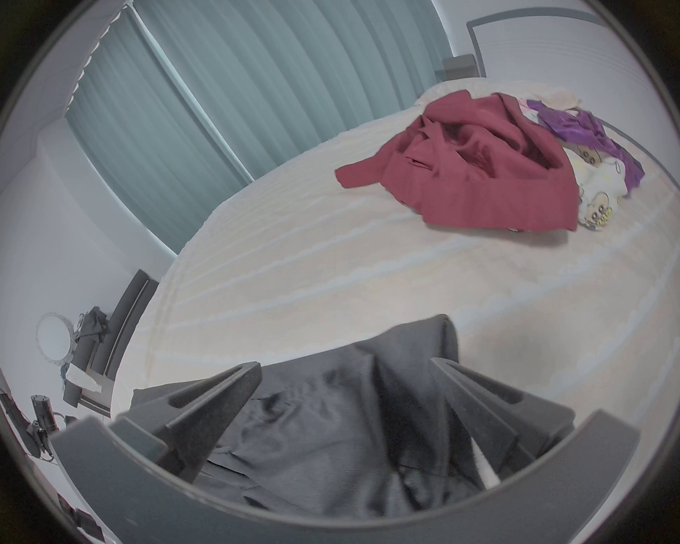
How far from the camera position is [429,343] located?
103 mm

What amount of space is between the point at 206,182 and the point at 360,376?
1897 mm

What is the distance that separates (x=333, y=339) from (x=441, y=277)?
0.116m

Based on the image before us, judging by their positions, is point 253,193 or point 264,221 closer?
point 264,221

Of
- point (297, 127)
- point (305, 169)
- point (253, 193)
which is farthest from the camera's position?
point (297, 127)

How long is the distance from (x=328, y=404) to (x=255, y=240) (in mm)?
378

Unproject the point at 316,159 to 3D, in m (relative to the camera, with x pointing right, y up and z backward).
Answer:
(-0.092, 0.453, -0.664)

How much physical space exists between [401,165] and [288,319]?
0.833 ft

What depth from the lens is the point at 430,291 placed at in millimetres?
153

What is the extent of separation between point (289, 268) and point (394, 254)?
152 millimetres

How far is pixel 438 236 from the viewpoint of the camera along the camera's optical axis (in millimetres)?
183

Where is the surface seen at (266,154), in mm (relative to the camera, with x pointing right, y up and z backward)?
(-563, 909, -1207)

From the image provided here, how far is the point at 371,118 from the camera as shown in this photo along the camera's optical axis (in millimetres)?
1044

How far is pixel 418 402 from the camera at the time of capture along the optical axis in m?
0.089

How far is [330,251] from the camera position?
9.79 inches

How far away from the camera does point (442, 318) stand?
4.46 inches

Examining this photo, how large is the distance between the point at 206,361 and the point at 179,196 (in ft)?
6.502

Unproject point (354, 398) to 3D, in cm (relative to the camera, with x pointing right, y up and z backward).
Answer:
(1.0, -8.9, -11.4)

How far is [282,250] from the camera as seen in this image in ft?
1.017

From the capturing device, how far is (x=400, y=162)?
9.07 inches

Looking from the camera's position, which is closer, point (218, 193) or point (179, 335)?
point (179, 335)

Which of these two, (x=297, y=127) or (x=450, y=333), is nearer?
(x=450, y=333)

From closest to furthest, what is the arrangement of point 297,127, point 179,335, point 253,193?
1. point 179,335
2. point 253,193
3. point 297,127
